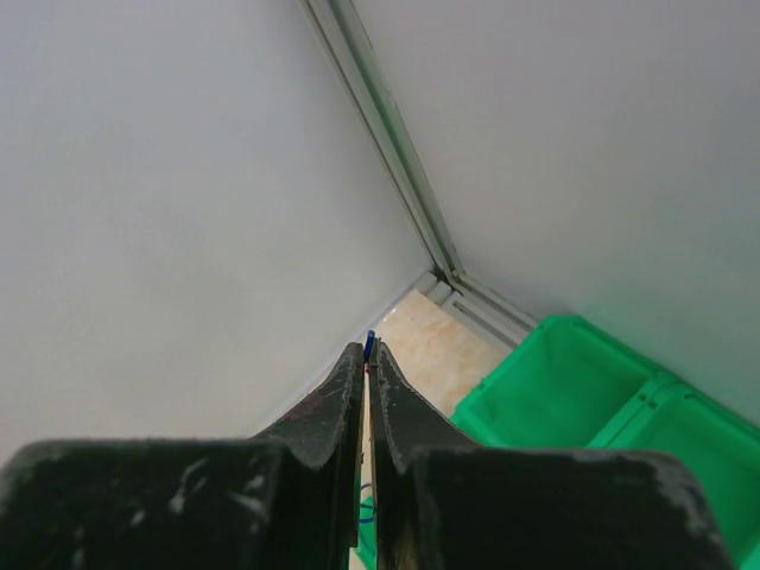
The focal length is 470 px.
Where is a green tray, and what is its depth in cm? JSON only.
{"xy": [571, 386], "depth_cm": 50.7}
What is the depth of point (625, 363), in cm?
45.6
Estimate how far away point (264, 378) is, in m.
0.596
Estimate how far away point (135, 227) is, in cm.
40.6
